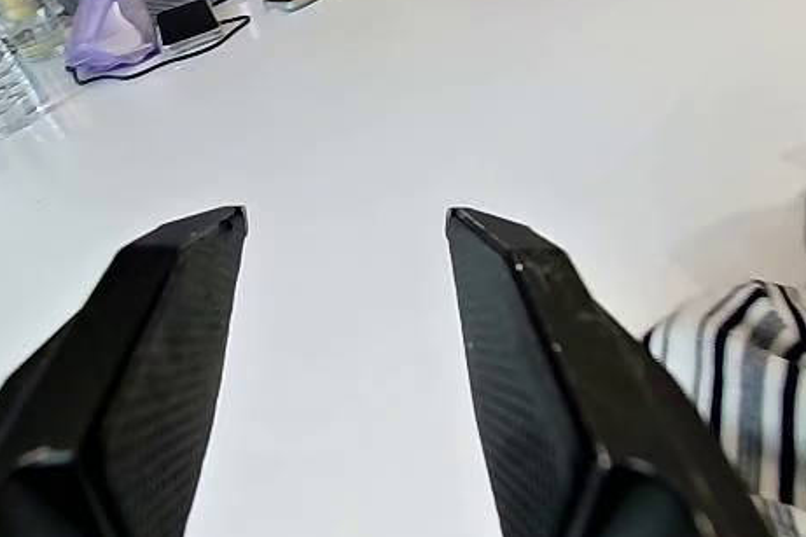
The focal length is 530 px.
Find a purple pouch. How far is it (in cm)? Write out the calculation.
Pixel: (114, 30)
Edges: (70, 27), (156, 27)
Size in pixels = 156 - 70 = 86 px
Physical size ≈ 11.1 cm
Depth = focal length · physical size / size in pixels = 530 · 11.1 / 86 = 68.4 cm
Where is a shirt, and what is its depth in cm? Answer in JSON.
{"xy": [796, 364], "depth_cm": 15.7}
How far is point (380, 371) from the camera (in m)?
0.22
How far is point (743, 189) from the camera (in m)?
0.25
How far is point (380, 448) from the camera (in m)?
0.20
